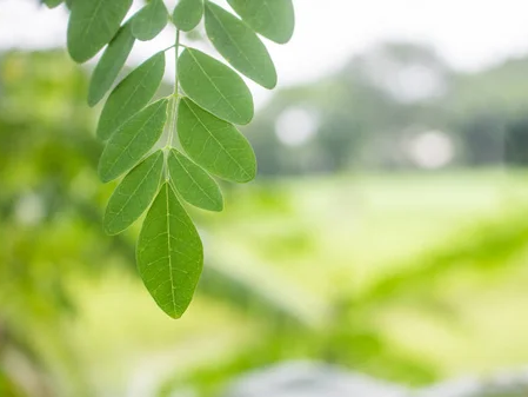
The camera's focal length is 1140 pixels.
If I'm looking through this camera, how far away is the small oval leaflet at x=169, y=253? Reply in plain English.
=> Somewhere near 18.6 cm.
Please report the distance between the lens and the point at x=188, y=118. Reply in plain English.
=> Estimated at 20.0 cm.
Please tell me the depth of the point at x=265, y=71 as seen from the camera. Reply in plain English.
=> It's roughly 20.2 cm from the lens.
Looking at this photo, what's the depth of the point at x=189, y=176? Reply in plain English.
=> Roughly 19.8 cm.
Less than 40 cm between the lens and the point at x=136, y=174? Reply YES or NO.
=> YES.
